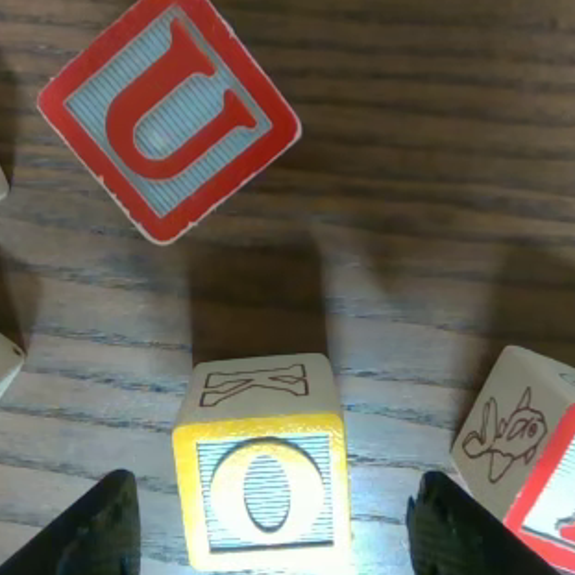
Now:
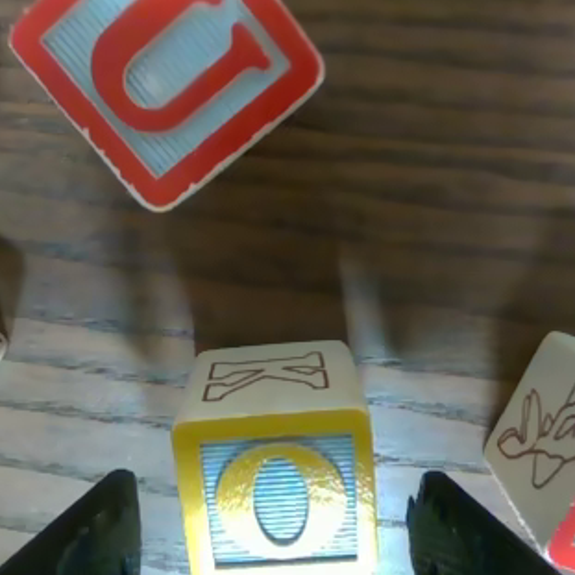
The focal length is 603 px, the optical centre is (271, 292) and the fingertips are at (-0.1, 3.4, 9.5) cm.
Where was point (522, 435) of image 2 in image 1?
[482, 437]
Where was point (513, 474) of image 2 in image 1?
[473, 471]
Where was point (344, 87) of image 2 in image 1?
[323, 133]
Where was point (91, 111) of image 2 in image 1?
[105, 162]
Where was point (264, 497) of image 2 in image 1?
[253, 490]
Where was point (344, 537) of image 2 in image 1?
[322, 525]
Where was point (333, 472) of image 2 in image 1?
[312, 468]
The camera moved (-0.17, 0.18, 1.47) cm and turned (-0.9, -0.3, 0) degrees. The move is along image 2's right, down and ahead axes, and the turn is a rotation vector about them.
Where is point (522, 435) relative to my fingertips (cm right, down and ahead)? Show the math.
Match in image 1: (482, 437)
Lens distortion: small
Corrected for the turn = (482, 437) rotated by (0.9, 0.3, 0) degrees = (485, 427)
Disparity in x = 485 − 522 = -37 px
Pixels from centre = 485 − 271 = 214 px
Depth = (focal length × move right − pixels from centre × move ahead) ÷ disparity = (603 × (-0.17) − 214 × 1.47) ÷ (-37) = (-102.51 − 314.58) ÷ (-37) = -417.09 ÷ (-37) = 11.3 cm
Right of the camera = (x − centre x) × depth ÷ focal length = (522 − 271) × 11.3 ÷ 603 = 4.7 cm
Down from the camera = (y − centre y) × depth ÷ focal length = (435 − 292) × 11.3 ÷ 603 = 2.7 cm
Offset = (right, down, depth) − fingertips = (4.7, 2.7, 11.3) − (-0.1, 3.4, 9.5) = (4.8, -0.7, 1.8) cm
Would closing now pinch that exact spot? no
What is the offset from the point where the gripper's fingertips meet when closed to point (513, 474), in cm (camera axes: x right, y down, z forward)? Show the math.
Match in image 1: (473, 471)
Lens distortion: small
Corrected for the turn = (473, 471) rotated by (0.9, 0.3, 0) degrees = (476, 461)
Disparity in x = 476 − 513 = -37 px
Pixels from centre = 476 − 271 = 205 px
Depth = (focal length × move right − pixels from centre × move ahead) ÷ disparity = (603 × (-0.17) − 205 × 1.47) ÷ (-37) = (-102.51 − 301.35) ÷ (-37) = -403.86 ÷ (-37) = 10.9 cm
Right of the camera = (x − centre x) × depth ÷ focal length = (513 − 271) × 10.9 ÷ 603 = 4.4 cm
Down from the camera = (y − centre y) × depth ÷ focal length = (474 − 292) × 10.9 ÷ 603 = 3.3 cm
Offset = (right, down, depth) − fingertips = (4.4, 3.3, 10.9) − (-0.1, 3.4, 9.5) = (4.5, -0.1, 1.4) cm
Would closing now pinch that exact spot? maybe
